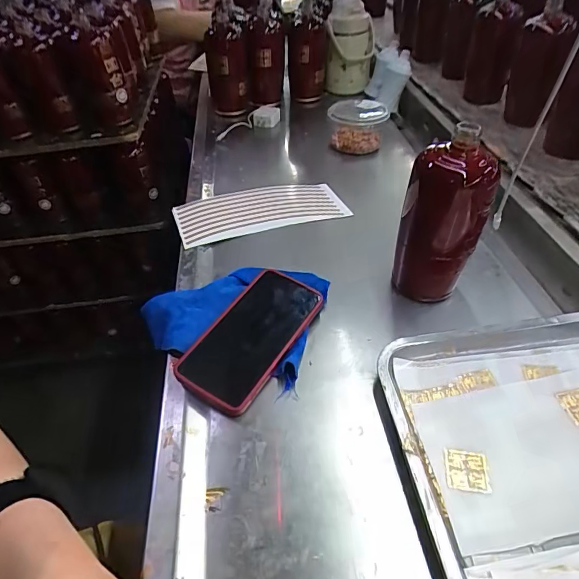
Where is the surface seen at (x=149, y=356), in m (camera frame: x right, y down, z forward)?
(-0.400, 0.191, 1.204)

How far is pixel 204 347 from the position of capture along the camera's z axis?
42.1 centimetres

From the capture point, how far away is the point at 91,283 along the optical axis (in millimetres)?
1083

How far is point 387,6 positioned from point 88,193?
144.3cm

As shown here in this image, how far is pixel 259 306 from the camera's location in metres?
0.46

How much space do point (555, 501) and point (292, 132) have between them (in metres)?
0.76

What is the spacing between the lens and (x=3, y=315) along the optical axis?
110.7cm

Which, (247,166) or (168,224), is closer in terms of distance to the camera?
(247,166)

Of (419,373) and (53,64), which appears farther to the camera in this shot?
(53,64)

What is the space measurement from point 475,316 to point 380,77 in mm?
765

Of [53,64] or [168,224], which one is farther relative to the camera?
[168,224]

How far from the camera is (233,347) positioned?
0.42 m

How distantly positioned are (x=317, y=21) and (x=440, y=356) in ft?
3.01

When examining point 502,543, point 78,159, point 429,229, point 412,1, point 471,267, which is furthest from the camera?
point 412,1

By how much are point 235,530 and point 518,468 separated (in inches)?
9.10

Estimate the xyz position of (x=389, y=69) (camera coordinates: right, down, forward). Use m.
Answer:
(0.238, -0.523, 1.002)

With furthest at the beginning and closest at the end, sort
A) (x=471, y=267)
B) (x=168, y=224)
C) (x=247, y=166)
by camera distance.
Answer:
(x=168, y=224) > (x=247, y=166) > (x=471, y=267)

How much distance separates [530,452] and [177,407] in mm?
312

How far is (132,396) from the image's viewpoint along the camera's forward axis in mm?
1265

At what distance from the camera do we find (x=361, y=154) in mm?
823

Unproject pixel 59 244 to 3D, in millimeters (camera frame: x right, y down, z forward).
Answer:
(-554, -107, 1012)

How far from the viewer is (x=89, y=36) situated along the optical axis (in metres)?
0.74

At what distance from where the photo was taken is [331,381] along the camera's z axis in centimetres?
41.6
